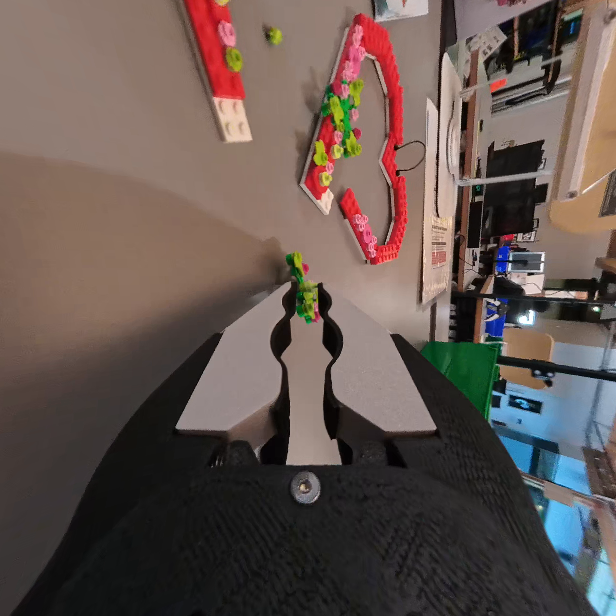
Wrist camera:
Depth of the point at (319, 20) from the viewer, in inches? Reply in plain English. The distance from the camera to the point at (319, 20) is 6.4 inches.
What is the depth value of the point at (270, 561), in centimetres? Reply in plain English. Measured from the camera, the point at (270, 561) is 4.1 centimetres away.
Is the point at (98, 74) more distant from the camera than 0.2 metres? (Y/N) N
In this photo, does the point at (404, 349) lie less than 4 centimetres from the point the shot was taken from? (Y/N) N
